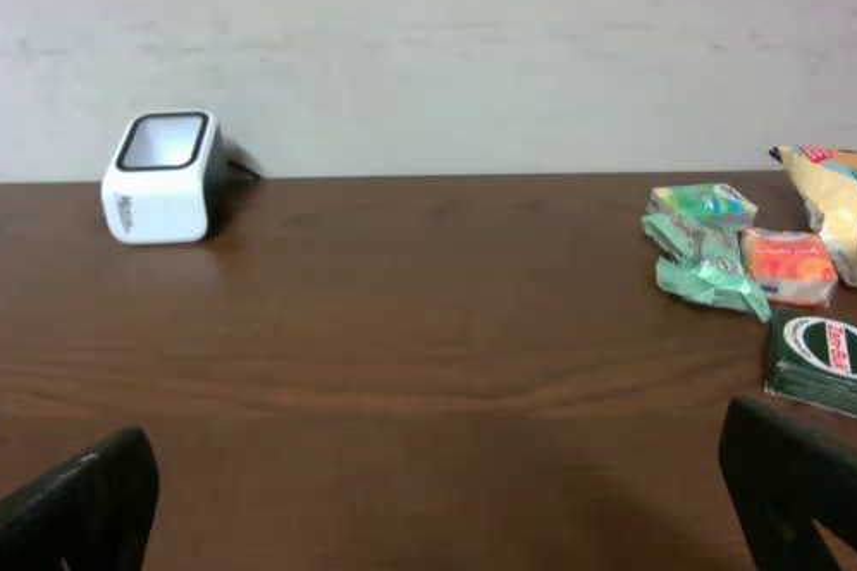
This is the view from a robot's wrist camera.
Operator: How far is the packet @ (702, 276) beyond where the jaws currently end, along the gripper axis? Round it.
Robot: approximately 27 cm
Operator: How far is the green Zam-Buk box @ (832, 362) beyond where the jaws currently end, along the gripper axis? Round it.
Robot: approximately 19 cm
Operator: Estimate the left/right move needed to align the gripper with the packet @ (702, 276). Round it.
Robot: 19 cm right
